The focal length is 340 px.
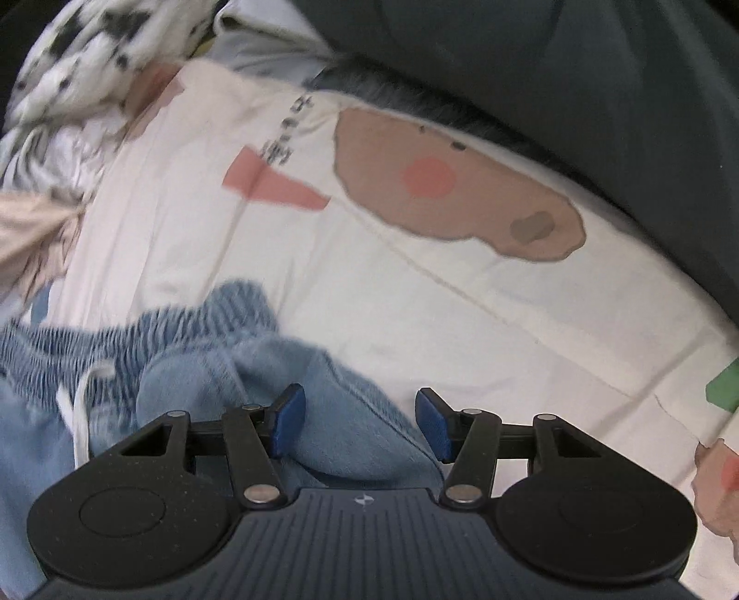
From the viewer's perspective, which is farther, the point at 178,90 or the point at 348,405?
the point at 178,90

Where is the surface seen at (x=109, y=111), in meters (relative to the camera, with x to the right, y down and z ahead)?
(-0.288, -0.225, 0.249)

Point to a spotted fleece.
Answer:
[93, 50]

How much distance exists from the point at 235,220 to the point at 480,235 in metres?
0.171

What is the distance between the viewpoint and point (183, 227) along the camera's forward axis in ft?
0.794

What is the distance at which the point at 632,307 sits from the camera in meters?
0.163

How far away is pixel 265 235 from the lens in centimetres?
22.6

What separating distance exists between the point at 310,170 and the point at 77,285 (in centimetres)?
25.2

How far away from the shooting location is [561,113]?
0.154m

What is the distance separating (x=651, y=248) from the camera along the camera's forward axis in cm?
17.0

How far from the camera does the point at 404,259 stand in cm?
20.2

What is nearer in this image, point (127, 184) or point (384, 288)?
point (384, 288)

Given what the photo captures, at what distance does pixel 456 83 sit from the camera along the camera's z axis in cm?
19.3

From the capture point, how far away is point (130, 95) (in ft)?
0.851

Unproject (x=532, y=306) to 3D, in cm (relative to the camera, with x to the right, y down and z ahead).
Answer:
(9.2, -0.4, 17.7)

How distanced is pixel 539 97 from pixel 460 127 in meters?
0.080

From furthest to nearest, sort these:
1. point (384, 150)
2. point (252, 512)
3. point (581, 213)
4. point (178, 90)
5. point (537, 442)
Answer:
point (178, 90) > point (384, 150) > point (581, 213) > point (537, 442) > point (252, 512)

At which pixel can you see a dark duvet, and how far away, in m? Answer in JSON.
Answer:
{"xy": [554, 69], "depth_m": 0.136}

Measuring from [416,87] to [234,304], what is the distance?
213 mm
